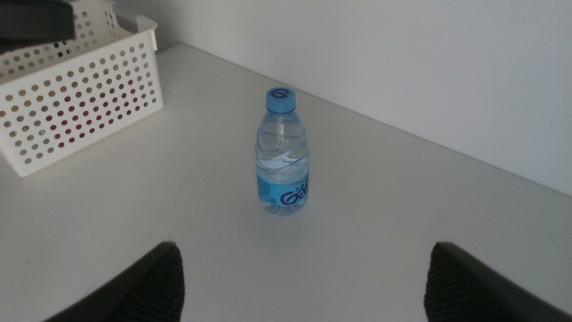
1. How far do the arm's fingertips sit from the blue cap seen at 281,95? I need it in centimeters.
I estimate 32.6 centimeters.
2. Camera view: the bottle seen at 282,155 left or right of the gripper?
Left!
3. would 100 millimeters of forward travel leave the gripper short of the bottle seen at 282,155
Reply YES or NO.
YES
